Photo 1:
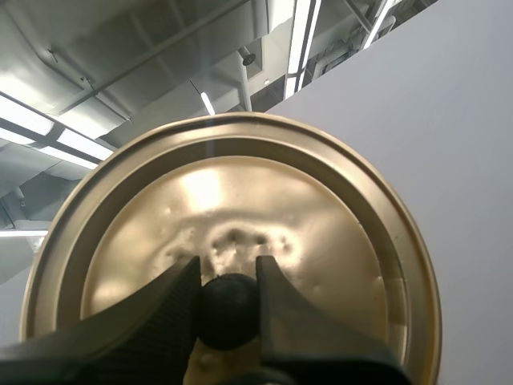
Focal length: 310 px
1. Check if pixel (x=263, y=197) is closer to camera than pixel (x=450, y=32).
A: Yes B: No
A: Yes
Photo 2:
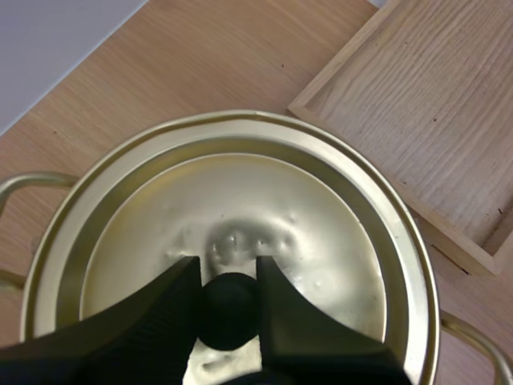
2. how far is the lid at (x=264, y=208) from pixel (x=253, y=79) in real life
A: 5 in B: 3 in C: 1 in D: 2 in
A: 5 in
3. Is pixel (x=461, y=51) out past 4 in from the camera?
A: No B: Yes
B: Yes
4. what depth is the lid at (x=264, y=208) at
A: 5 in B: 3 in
A: 5 in
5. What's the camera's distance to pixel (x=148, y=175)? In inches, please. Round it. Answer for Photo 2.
6 in.
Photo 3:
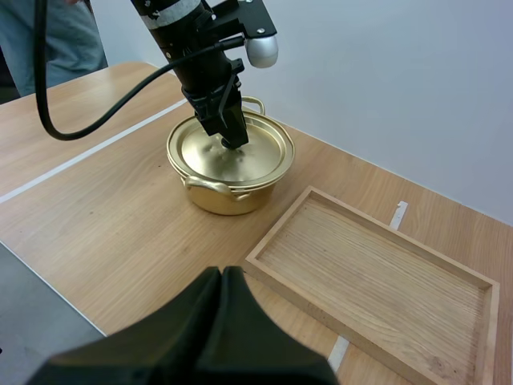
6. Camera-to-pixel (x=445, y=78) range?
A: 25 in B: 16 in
B: 16 in
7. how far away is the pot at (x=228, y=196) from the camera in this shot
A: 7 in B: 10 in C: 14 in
C: 14 in
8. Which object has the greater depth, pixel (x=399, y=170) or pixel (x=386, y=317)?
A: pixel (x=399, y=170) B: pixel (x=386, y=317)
A: pixel (x=399, y=170)
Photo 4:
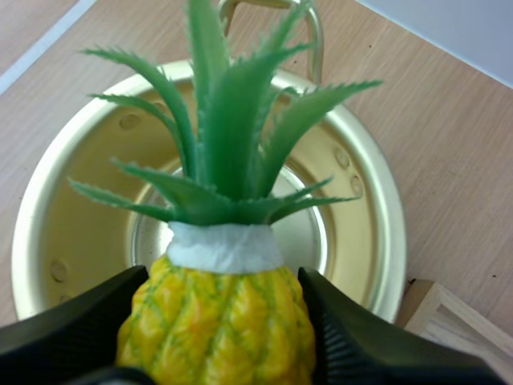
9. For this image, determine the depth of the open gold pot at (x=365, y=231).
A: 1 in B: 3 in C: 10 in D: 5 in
D: 5 in
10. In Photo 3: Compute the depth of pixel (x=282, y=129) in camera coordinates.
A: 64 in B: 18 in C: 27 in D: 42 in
B: 18 in
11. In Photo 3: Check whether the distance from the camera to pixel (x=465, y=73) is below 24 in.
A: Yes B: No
A: Yes
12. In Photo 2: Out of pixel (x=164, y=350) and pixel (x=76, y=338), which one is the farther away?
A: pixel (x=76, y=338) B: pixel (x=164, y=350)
B: pixel (x=164, y=350)
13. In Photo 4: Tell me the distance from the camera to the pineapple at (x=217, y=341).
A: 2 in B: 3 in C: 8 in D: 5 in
B: 3 in
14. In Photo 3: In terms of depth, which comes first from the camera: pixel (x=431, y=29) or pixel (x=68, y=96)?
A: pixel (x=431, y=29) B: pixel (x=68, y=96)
A: pixel (x=431, y=29)
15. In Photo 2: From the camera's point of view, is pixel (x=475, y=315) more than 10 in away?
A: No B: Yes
A: No
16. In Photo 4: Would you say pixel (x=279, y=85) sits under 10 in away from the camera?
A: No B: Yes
B: Yes
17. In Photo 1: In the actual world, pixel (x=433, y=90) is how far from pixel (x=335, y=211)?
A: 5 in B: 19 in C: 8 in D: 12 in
D: 12 in
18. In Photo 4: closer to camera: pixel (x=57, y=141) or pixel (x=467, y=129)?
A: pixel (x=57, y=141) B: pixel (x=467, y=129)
A: pixel (x=57, y=141)
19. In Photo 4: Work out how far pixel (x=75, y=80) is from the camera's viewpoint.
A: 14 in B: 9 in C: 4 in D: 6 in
B: 9 in
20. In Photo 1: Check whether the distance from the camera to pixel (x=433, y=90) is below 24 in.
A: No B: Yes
B: Yes
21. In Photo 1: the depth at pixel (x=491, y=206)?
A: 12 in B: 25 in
A: 12 in
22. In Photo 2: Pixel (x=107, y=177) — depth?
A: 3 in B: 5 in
B: 5 in
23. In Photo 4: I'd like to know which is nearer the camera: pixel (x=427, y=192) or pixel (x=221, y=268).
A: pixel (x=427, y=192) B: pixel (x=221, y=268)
B: pixel (x=221, y=268)
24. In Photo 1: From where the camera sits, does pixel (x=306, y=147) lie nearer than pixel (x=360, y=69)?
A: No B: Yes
B: Yes
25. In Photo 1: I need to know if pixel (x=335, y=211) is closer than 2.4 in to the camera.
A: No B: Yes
A: No
